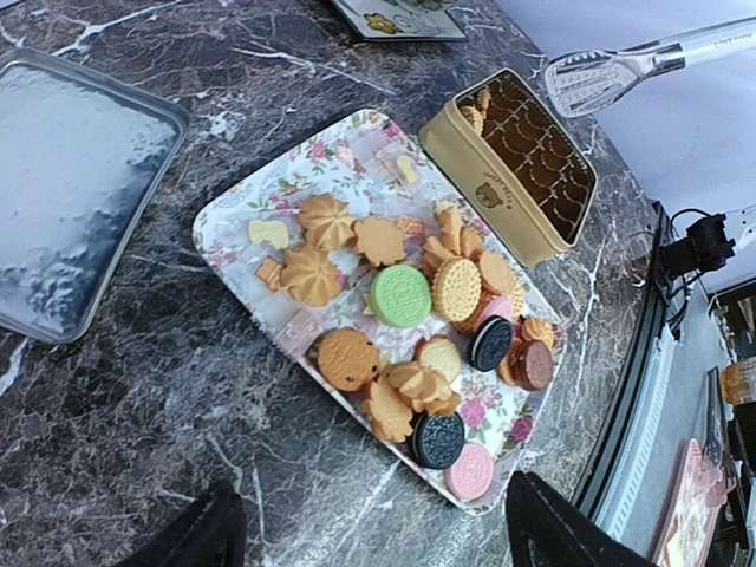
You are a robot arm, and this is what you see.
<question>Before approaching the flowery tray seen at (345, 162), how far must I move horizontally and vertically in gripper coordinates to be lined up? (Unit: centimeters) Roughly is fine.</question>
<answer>The gripper should go 2 cm to the left and 5 cm up.</answer>
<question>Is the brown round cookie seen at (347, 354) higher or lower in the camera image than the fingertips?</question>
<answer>The brown round cookie seen at (347, 354) is higher in the camera image.</answer>
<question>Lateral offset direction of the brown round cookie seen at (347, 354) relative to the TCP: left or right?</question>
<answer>Easy: left.</answer>
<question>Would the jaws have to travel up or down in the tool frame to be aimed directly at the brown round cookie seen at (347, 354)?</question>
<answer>Shift down.</answer>
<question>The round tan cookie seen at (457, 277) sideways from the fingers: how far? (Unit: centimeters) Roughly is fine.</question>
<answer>Around 6 cm to the right.</answer>
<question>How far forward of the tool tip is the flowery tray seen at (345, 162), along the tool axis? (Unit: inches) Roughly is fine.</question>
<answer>10 in along the approach axis.</answer>
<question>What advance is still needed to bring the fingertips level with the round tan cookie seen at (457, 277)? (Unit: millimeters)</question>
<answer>That'd be 200 mm.</answer>
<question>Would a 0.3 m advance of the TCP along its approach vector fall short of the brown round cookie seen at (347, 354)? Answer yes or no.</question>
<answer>No</answer>
